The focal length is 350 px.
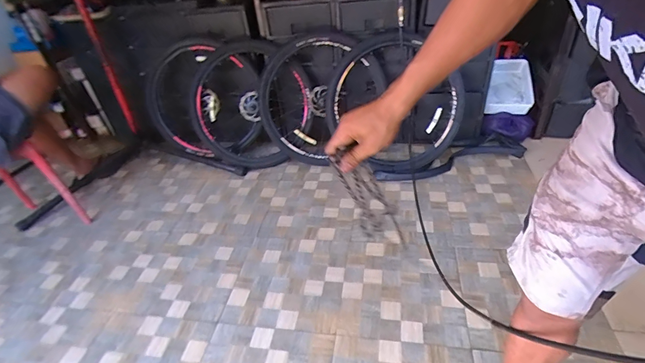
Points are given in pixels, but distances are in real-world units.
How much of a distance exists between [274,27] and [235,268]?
3.820ft

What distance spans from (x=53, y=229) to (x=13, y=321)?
1.701 ft

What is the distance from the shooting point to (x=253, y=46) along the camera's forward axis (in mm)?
1726

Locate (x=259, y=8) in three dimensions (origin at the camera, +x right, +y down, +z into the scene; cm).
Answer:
(-29.4, -81.2, 165.0)

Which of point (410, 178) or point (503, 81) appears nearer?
point (410, 178)

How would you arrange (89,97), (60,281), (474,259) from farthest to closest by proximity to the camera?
(89,97)
(60,281)
(474,259)

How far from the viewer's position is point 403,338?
3.489 feet

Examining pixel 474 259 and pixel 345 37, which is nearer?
pixel 474 259

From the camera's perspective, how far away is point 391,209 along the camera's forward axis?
0.642 m

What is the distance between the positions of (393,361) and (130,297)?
962 mm

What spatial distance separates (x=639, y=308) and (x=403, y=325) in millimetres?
653

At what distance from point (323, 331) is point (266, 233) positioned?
519 millimetres

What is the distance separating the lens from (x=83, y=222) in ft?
5.363

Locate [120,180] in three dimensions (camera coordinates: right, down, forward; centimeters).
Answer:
(-111.4, -0.7, 194.1)

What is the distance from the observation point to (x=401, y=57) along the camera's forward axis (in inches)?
64.73

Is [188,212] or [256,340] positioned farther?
[188,212]

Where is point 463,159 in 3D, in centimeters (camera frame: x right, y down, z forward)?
(68.9, -10.6, 171.9)

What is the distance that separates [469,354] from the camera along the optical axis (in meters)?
1.003

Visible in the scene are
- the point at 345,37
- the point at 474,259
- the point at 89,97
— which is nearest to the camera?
the point at 474,259

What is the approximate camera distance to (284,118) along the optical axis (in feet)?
5.932

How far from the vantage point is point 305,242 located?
4.699 ft

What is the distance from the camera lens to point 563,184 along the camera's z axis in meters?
0.538

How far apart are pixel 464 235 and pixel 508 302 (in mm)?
303
